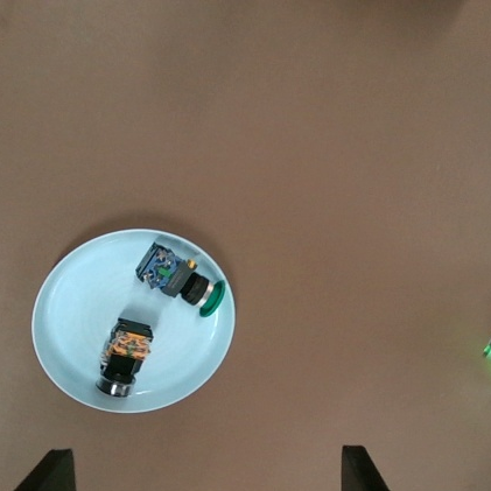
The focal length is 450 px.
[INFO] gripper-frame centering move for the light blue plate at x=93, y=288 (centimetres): left by 12.3; up by 3.7
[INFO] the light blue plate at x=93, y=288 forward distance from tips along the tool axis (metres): 0.254
